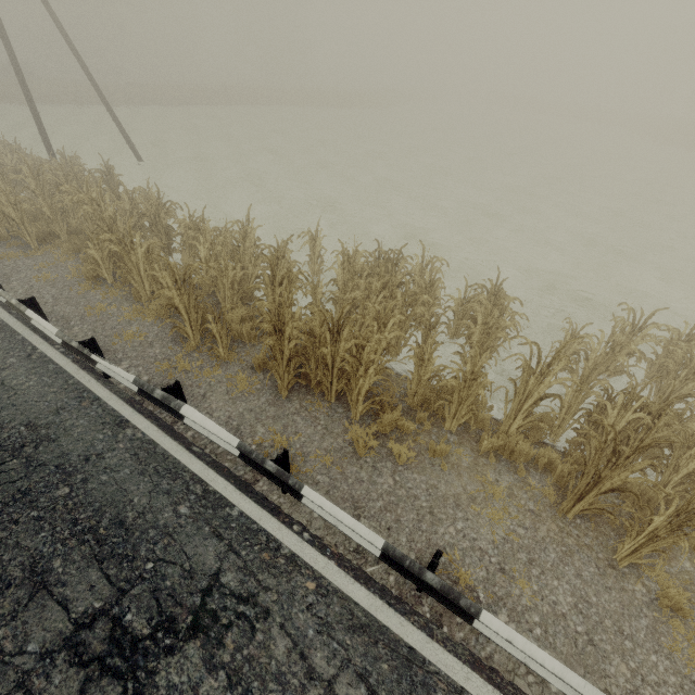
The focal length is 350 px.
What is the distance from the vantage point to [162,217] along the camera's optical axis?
10.3 metres

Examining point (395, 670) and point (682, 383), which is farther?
point (682, 383)

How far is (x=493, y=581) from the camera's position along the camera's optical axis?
4.12 metres

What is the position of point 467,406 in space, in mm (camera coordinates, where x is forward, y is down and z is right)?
(5312, 905, 1834)

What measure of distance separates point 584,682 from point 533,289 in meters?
10.3

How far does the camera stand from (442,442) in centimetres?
543

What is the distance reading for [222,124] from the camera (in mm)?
31812

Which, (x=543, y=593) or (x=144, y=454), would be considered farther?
(x=144, y=454)

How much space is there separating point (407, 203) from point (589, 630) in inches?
672

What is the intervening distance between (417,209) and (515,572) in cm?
1582

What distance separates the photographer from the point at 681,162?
2988cm

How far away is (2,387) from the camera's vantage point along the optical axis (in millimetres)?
5664

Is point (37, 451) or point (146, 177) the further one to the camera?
point (146, 177)

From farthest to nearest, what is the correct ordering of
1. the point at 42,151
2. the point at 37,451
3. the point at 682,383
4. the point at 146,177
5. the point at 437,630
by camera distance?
the point at 42,151
the point at 146,177
the point at 682,383
the point at 37,451
the point at 437,630

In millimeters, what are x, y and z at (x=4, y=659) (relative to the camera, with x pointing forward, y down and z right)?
(3158, 2837, -3114)

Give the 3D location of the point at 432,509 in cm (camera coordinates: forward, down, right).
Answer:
(474, 222, 116)

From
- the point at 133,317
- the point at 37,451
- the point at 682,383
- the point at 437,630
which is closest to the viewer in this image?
the point at 437,630

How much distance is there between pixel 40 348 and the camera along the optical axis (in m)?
6.50

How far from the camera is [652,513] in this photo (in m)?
3.99

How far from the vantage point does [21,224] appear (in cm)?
945

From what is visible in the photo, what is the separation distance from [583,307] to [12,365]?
1363cm
